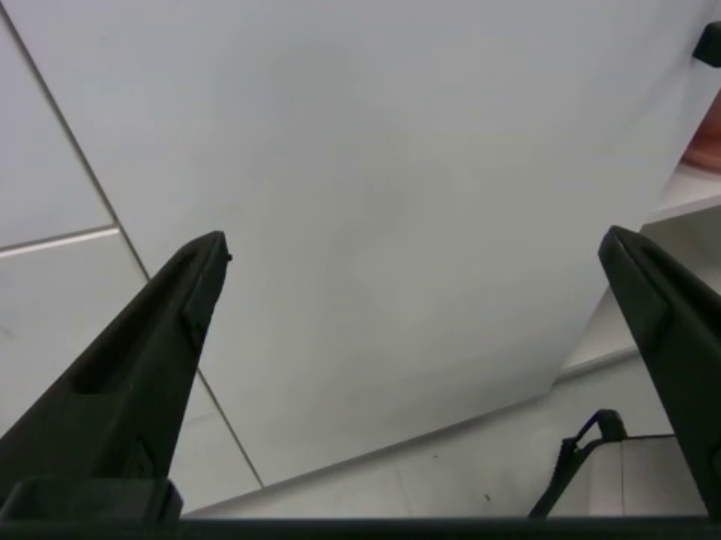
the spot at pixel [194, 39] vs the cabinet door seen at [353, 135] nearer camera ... The spot at pixel [194, 39]
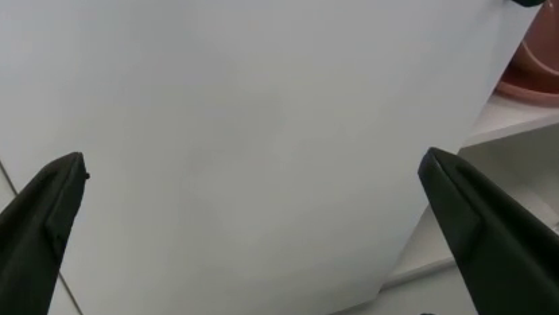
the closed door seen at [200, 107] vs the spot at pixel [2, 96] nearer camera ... The spot at pixel [2, 96]
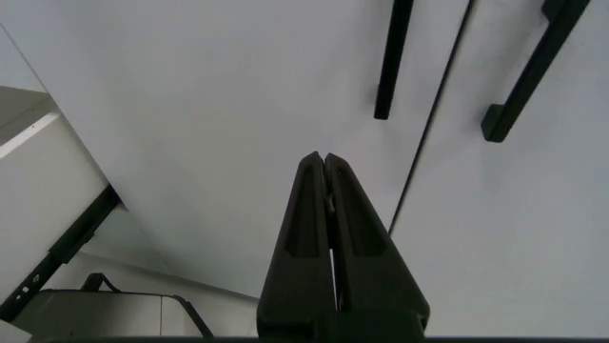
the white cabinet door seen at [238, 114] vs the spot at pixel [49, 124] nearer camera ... The white cabinet door seen at [238, 114]
